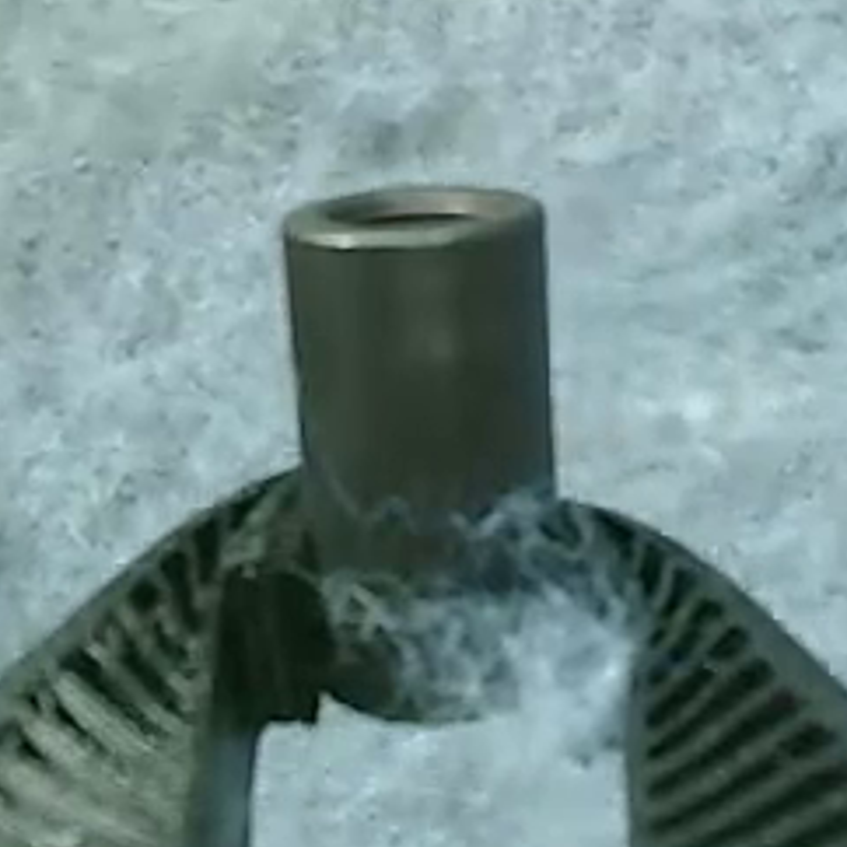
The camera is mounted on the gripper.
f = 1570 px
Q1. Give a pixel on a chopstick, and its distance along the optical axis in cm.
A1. Can't see any chopstick.

Q2. Do you see a smooth dark tubular sleeve anywhere? (Y/N)
A2. Y.

